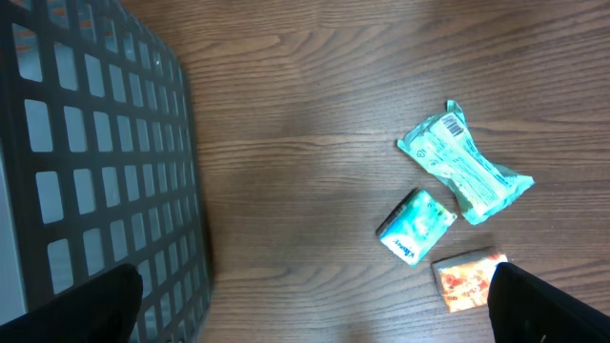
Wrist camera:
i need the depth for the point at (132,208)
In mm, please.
219 mm or so.
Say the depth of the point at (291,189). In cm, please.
That's 38.2 cm.
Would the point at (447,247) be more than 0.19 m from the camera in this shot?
Yes.
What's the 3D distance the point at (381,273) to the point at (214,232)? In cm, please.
Roughly 21.5 cm.
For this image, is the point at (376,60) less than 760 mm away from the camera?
Yes.
